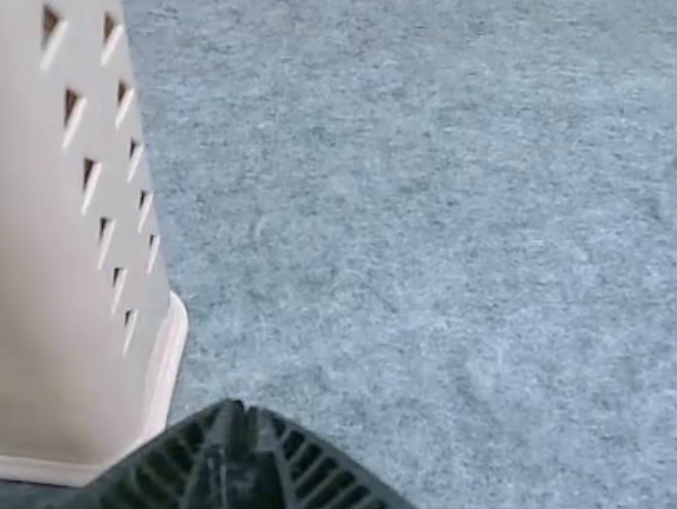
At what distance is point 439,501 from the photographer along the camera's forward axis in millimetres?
203

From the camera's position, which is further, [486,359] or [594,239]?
[594,239]

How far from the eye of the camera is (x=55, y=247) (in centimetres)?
14.2

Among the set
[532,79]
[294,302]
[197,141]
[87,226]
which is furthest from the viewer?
[532,79]

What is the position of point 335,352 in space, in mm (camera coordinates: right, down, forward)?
(-1, 31, 235)

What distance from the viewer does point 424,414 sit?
221 mm

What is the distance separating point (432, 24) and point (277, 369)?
21.7cm

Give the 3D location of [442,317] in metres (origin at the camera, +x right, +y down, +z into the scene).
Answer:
(0.034, 0.021, 0.247)

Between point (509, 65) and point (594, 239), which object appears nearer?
point (594, 239)

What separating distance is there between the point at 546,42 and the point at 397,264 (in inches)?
6.53

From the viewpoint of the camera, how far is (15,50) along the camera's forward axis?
4.48 inches

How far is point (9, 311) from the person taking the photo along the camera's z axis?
5.79 inches

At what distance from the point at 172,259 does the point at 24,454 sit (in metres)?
0.086

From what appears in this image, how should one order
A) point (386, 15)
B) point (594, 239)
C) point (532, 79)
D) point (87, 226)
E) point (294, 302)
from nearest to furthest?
point (87, 226) → point (294, 302) → point (594, 239) → point (532, 79) → point (386, 15)

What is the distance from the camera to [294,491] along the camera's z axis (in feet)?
0.339

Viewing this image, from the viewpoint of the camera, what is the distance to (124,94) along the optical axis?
168 millimetres

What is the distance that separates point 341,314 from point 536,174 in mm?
105

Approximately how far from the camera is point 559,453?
0.705 feet

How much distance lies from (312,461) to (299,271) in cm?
14.9

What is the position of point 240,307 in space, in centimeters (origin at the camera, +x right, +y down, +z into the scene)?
(-3.2, 1.8, 24.6)

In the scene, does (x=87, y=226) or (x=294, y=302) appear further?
(x=294, y=302)

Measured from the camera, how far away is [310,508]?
0.329 feet

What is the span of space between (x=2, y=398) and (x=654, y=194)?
239mm
